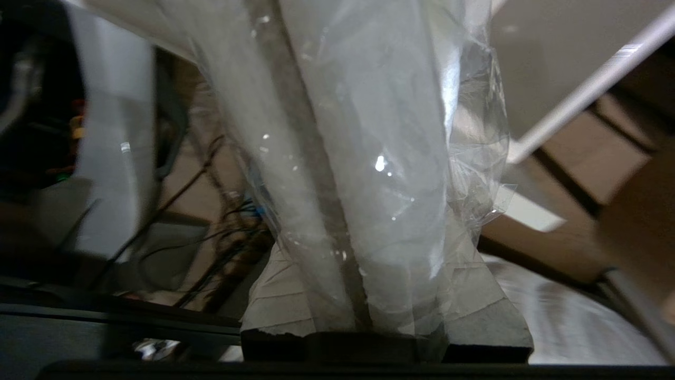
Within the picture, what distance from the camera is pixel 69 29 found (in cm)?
41.9
